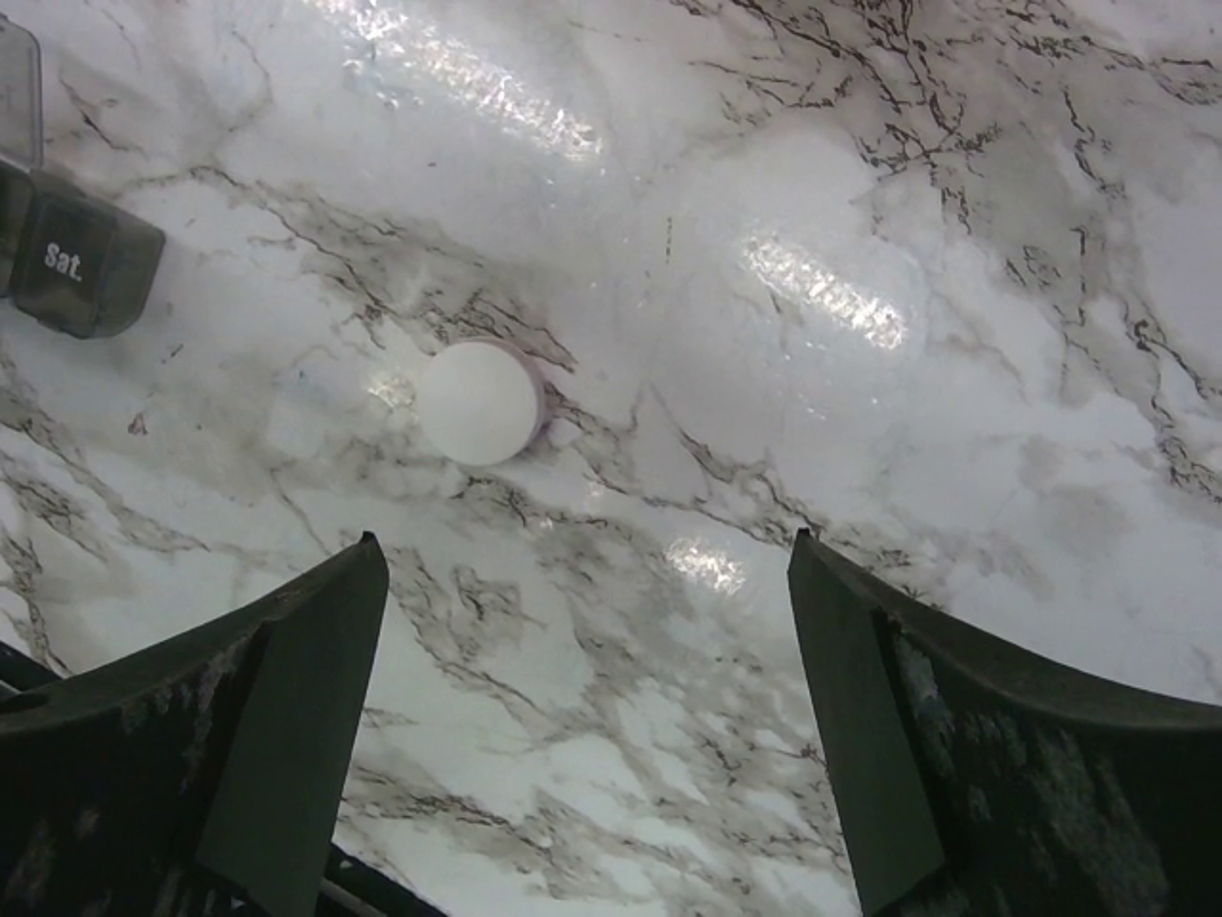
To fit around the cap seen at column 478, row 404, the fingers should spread 3.9 cm.
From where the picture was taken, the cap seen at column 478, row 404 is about 23.1 cm away.
